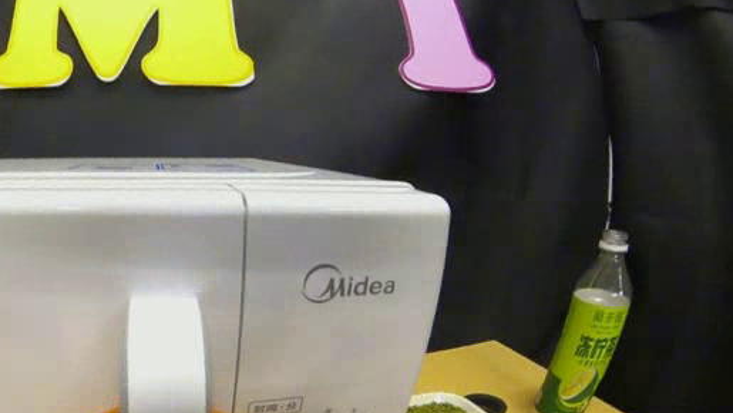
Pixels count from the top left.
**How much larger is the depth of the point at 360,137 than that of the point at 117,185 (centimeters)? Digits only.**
49.5

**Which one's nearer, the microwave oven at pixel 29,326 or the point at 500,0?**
microwave oven at pixel 29,326

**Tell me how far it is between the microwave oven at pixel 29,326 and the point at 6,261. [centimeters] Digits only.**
2.2

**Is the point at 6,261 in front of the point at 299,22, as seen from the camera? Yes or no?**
Yes.

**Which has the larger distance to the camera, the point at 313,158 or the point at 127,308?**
point at 313,158

